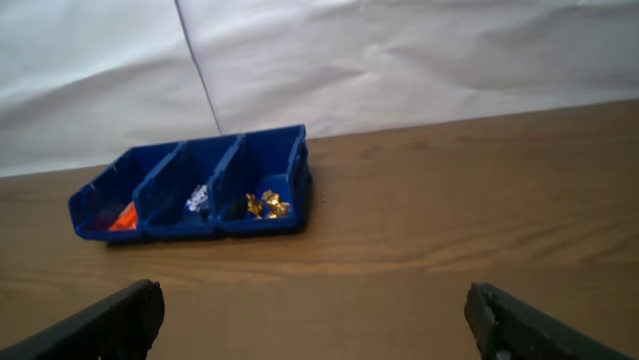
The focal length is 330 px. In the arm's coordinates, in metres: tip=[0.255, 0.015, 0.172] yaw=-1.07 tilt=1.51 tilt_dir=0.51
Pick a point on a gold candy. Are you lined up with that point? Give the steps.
Gold candy: pixel (254, 206)
Spot straight below the gripper: below the image
Offset right in the image ≈ -0.125 m
Offset up in the image ≈ 0.291 m
Image right, in the arm's axes = (cos(yaw), sin(yaw)) = (cos(-1.07), sin(-1.07)) = (0.480, -0.877)
Image up, in the arm's axes = (-sin(yaw), cos(yaw)) = (0.877, 0.480)
Move = offset right × image right + offset up × image up = -0.125 × (0.480, -0.877) + 0.291 × (0.877, 0.480) = (0.195, 0.249) m
Goal = tip + move = (0.255, 0.015) + (0.195, 0.249) = (0.450, 0.264) m
Length of the move = √(0.195² + 0.249²) = 0.316 m
Lined up (within 0.02 m)? 0.316 ≥ 0.02, so no
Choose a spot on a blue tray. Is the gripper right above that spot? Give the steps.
Blue tray: pixel (243, 164)
Spot straight below the gripper: below the image
Offset right in the image ≈ -0.140 m
Offset up in the image ≈ 0.342 m
Image right, in the arm's axes = (cos(yaw), sin(yaw)) = (cos(-1.07), sin(-1.07)) = (0.480, -0.877)
Image up, in the arm's axes = (-sin(yaw), cos(yaw)) = (0.877, 0.480)
Move = offset right × image right + offset up × image up = -0.140 × (0.480, -0.877) + 0.342 × (0.877, 0.480) = (0.233, 0.287) m
Goal = tip + move = (0.255, 0.015) + (0.233, 0.287) = (0.488, 0.302) m
Length of the move = √(0.233² + 0.287²) = 0.370 m
Lined up (within 0.02 m)? 0.370 ≥ 0.02, so no
